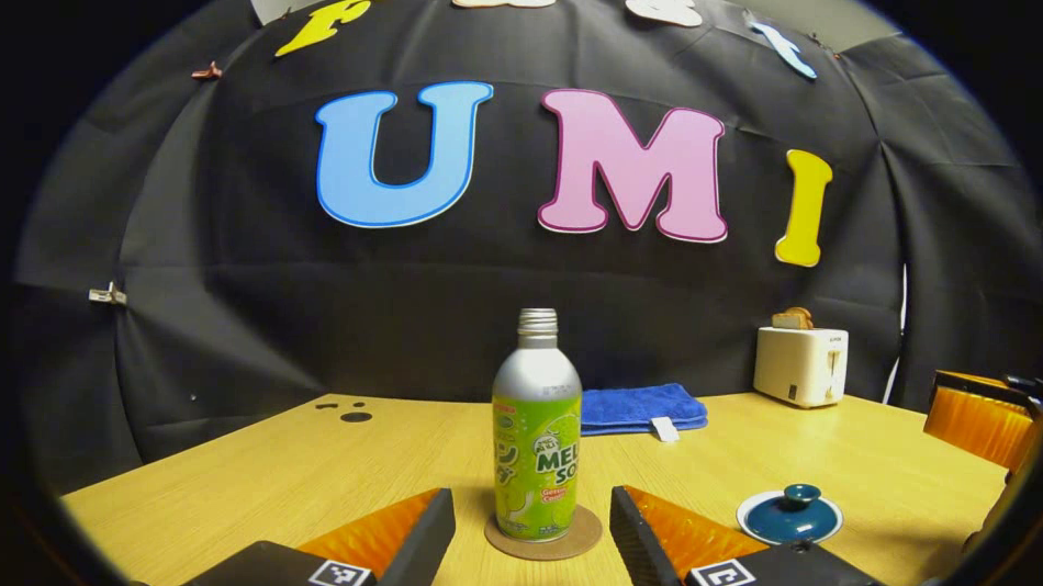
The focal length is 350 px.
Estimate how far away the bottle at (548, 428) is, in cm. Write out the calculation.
True span ≈ 5.4 cm
Opposite edges: (493, 428), (580, 428)
Apparent span = 580 − 493 = 87 px
Depth = focal length × true span / apparent span = 350 × 5.4 / 87 = 21.7 cm
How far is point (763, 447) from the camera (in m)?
0.363
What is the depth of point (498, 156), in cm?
48.3
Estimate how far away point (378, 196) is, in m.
0.478
